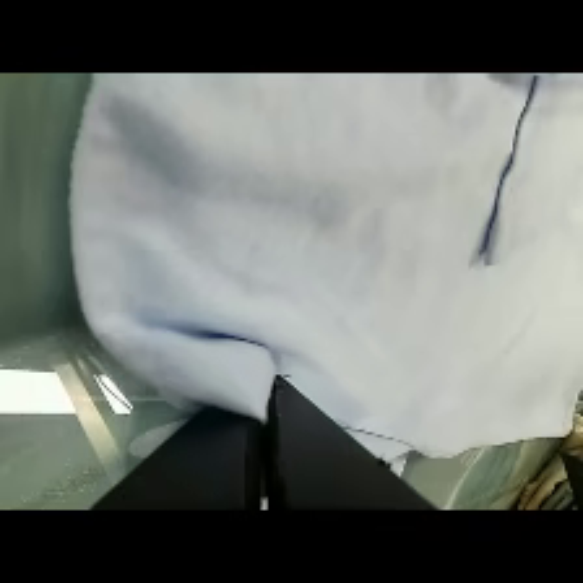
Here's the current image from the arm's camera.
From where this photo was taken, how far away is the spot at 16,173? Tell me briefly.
Approximately 0.114 m.
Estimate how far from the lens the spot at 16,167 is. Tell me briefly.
The depth is 0.114 m.
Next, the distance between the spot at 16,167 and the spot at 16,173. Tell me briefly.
They're about 0.001 m apart.
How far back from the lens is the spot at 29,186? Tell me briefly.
It's roughly 0.116 m from the lens.
